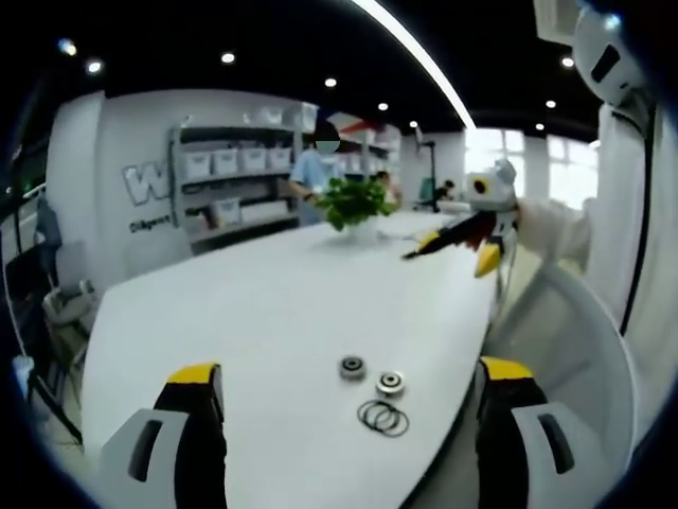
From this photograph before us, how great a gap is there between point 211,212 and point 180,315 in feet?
6.86

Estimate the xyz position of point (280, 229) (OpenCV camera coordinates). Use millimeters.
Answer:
(-913, -437, 3078)

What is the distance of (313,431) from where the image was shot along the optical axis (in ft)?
0.72

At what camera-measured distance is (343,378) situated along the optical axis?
310 mm

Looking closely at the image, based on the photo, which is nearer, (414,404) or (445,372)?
(414,404)

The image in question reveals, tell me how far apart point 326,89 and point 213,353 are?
4.16 m

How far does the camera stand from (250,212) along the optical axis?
2477 mm

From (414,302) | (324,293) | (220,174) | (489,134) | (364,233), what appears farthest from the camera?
(489,134)

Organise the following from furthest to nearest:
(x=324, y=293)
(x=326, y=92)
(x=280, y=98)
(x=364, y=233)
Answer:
(x=326, y=92) > (x=280, y=98) > (x=364, y=233) > (x=324, y=293)

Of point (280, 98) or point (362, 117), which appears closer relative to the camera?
point (280, 98)

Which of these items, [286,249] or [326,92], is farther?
[326,92]

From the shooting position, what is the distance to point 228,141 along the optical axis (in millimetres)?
2222

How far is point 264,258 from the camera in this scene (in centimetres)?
90.2

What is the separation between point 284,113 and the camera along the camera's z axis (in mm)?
2471

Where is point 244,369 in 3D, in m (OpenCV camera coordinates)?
(-0.168, 0.182, 0.319)

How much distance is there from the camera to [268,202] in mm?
2763

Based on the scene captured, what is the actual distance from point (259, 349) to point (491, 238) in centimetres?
42.2

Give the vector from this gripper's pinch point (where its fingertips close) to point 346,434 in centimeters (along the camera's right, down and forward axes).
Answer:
(-0.1, 15.4, 10.0)

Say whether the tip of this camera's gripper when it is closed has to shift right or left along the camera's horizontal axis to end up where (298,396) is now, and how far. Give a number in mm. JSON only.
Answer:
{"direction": "left", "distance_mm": 70}

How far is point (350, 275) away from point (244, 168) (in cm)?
199.7

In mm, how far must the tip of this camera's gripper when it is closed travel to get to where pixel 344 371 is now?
213

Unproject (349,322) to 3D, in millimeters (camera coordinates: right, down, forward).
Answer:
(9, 129, 454)

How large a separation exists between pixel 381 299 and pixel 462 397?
31.8 cm

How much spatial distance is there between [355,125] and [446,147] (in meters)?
2.19

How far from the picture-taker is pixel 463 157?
4.12m

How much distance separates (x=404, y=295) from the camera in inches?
21.72

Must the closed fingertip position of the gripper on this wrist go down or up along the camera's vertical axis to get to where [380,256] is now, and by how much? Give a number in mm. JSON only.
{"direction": "up", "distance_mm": 75}
